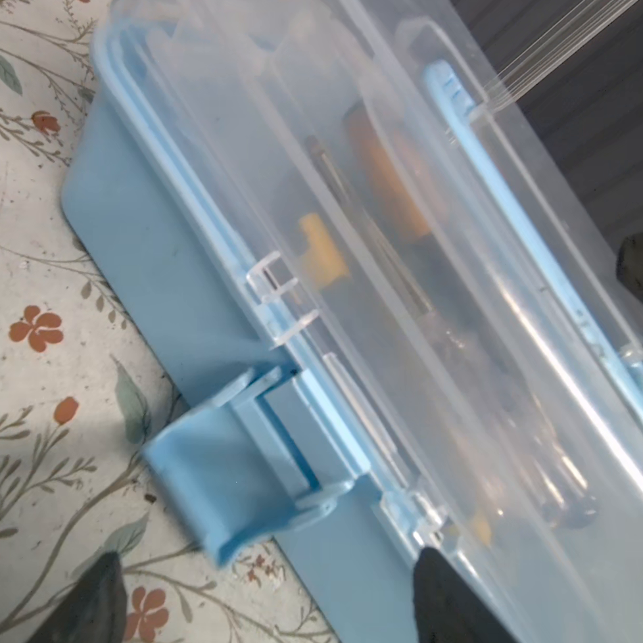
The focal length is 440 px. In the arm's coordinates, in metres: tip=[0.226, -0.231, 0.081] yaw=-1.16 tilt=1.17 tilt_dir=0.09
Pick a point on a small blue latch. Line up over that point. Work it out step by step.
Small blue latch: pixel (238, 430)
Going straight down, the gripper lands at: (131, 603)
Gap right in the image: about 0.008 m
Gap up in the image: about 0.041 m
Image right, in the arm's axes = (cos(yaw), sin(yaw)) = (cos(-1.16), sin(-1.16)) = (0.399, -0.917)
Image up, in the arm's axes = (-sin(yaw), cos(yaw)) = (0.917, 0.399)
Move = gap right * image right + gap up * image up = 0.008 * (0.399, -0.917) + 0.041 * (0.917, 0.399) = (0.041, 0.009) m
Goal = tip + move = (0.226, -0.231) + (0.041, 0.009) = (0.267, -0.222) m
Length of the move = sqrt(0.041^2 + 0.009^2) = 0.042 m
Lined up before moving (within 0.02 m)? 0.042 >= 0.02, so no
